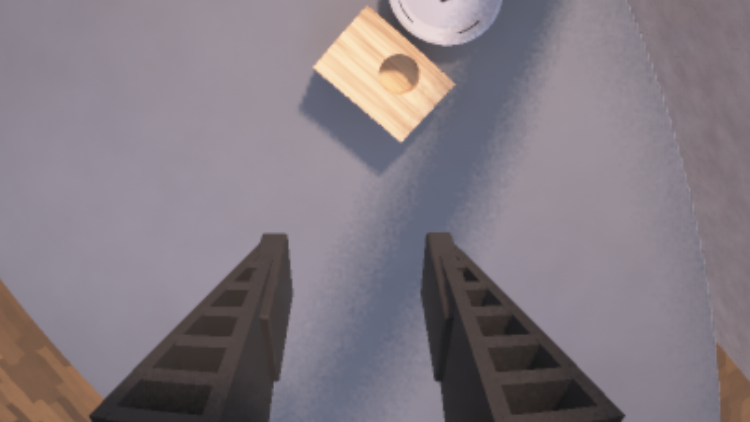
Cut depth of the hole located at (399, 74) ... 0.012 metres
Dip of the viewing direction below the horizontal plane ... 67°
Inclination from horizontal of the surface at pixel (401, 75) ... 0°
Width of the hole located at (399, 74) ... 0.024 metres
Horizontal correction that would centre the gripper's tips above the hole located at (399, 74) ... 0.036 metres
